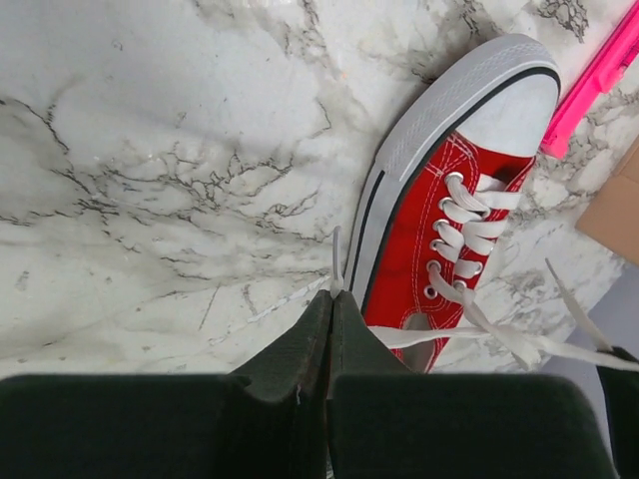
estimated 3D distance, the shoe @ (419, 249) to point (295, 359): 7.1 in
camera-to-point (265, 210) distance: 8.5 in
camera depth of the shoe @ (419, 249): 10.0 in
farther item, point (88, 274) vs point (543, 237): point (543, 237)
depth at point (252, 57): 6.7 in
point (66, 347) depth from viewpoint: 7.9 in
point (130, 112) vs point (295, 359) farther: point (130, 112)
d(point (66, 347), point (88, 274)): 1.6 in
